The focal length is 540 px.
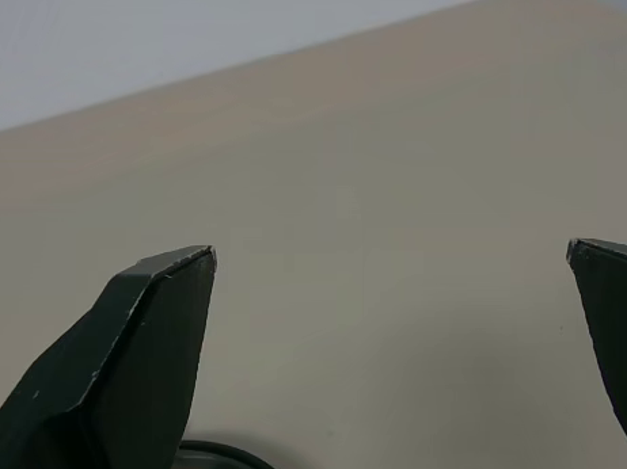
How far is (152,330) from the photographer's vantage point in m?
0.073

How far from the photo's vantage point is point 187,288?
0.290 ft

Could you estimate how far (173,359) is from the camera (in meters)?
0.081

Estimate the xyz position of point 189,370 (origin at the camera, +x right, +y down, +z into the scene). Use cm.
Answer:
(-2.1, 2.3, 9.1)

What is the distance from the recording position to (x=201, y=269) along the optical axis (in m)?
0.097

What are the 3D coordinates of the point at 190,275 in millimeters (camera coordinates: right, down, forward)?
(-20, 7, 90)

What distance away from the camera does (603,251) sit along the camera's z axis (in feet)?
0.293

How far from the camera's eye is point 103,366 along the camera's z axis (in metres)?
0.062

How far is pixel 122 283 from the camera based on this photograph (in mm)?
75

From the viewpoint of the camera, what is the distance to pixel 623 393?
0.084m

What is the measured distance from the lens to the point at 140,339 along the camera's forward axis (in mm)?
69
